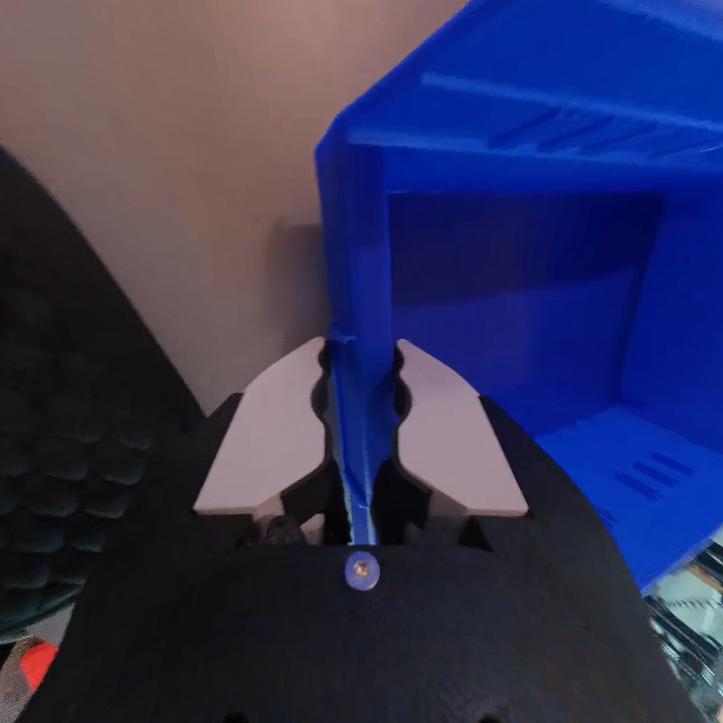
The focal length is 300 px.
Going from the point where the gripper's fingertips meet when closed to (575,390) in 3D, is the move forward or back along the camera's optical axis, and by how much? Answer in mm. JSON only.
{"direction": "forward", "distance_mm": 112}

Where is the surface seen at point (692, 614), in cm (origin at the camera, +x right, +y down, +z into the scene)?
(299.9, 229.3, 274.7)

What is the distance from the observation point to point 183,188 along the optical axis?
11.3 centimetres

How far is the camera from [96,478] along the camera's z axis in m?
0.113

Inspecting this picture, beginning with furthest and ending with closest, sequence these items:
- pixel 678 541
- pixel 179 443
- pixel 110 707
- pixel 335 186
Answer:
pixel 678 541 → pixel 179 443 → pixel 335 186 → pixel 110 707

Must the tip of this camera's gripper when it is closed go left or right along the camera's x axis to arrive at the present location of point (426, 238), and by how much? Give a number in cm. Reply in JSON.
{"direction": "right", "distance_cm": 3.6}

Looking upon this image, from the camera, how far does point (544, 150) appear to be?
0.380 ft

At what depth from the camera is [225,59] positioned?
0.107 meters

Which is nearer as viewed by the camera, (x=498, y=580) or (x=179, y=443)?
(x=498, y=580)

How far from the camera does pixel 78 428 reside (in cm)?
10.6

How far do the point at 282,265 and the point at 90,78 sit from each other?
79 mm

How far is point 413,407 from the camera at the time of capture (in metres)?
0.089

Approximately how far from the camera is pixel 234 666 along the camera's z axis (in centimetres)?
4.0

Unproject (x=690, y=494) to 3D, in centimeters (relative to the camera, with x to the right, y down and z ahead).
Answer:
(21.8, 8.8, 20.1)

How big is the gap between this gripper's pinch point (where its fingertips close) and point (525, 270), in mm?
129

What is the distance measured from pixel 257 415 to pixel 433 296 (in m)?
0.123

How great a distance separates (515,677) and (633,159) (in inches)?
7.88

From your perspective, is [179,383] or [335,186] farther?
[179,383]

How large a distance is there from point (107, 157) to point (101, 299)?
0.048 meters

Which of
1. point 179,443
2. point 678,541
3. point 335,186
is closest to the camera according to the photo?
point 335,186

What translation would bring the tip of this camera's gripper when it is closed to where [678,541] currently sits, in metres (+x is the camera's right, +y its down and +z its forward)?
(0.184, 0.111, 0.029)

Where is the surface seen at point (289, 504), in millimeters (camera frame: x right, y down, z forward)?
(-16, 32, 68)

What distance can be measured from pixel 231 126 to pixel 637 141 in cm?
15.7

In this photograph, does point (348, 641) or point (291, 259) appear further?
point (291, 259)

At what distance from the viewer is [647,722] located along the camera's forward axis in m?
0.037

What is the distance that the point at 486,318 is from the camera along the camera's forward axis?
0.194 metres

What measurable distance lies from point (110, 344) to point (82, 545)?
0.269 ft
